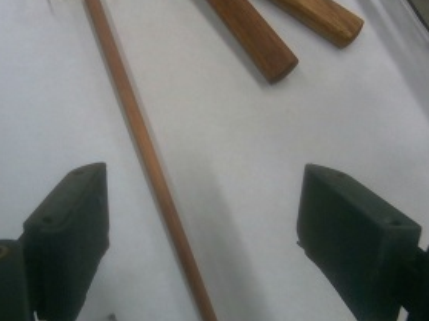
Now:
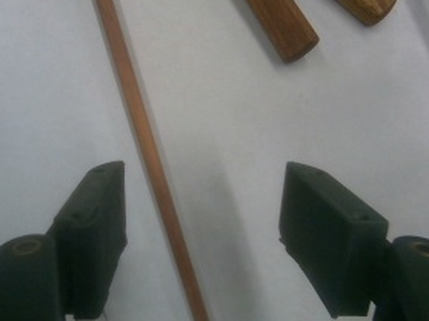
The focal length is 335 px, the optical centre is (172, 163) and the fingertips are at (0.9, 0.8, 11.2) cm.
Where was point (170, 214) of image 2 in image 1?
[175, 223]
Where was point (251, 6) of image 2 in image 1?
[235, 37]
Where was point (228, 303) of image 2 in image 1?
[235, 308]
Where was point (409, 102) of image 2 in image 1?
[386, 111]
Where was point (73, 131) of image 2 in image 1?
[81, 152]
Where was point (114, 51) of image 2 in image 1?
[117, 82]
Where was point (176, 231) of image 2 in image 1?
[181, 239]
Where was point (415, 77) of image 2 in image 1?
[389, 89]
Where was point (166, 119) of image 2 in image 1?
[167, 138]
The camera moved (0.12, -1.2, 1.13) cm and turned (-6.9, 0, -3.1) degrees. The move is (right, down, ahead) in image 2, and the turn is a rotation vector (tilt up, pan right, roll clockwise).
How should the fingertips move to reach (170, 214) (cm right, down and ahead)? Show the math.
In image 1: (175, 223)
Lens distortion: small
Without the rotation = (175, 223) rotated by (6.9, 0, 3.1) degrees = (173, 182)
Disparity in y = 182 − 214 = -32 px
Pixels from centre = 182 − 163 = 19 px
Depth = (focal length × move down − pixels from centre × move ahead) / disparity = (335 × (-1.2) − 19 × 1.13) / (-32) = (-402 − 21.47) / (-32) = -423.47 / (-32) = 13.2 cm
Right of the camera = (x − centre x) × depth / focal length = (170 − 172) × 13.2 / 335 = -0.1 cm
Down from the camera = (y − centre y) × depth / focal length = (214 − 163) × 13.2 / 335 = 2.0 cm
From the fingertips = (right, down, depth) − fingertips = (-0.1, 2.0, 13.2) − (0.9, 0.8, 11.2) = (-1.0, 1.2, 2.0) cm
Would closing now pinch that exact spot? no
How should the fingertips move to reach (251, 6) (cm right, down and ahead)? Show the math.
In image 1: (235, 37)
Lens distortion: small
Without the rotation = (235, 37) rotated by (6.9, 0, 3.1) degrees = (247, -8)
Disparity in y = -8 − 6 = -14 px
Pixels from centre = -8 − 163 = -171 px
Depth = (focal length × move down − pixels from centre × move ahead) / disparity = (335 × (-1.2) − (-171) × 1.13) / (-14) = (-402 − (-193.23)) / (-14) = -208.77 / (-14) = 14.9 cm
Right of the camera = (x − centre x) × depth / focal length = (251 − 172) × 14.9 / 335 = 3.5 cm
Down from the camera = (y − centre y) × depth / focal length = (6 − 163) × 14.9 / 335 = -7.0 cm
From the fingertips = (right, down, depth) − fingertips = (3.5, -7.0, 14.9) − (0.9, 0.8, 11.2) = (2.6, -7.8, 3.7) cm
Would closing now pinch that exact spot? no
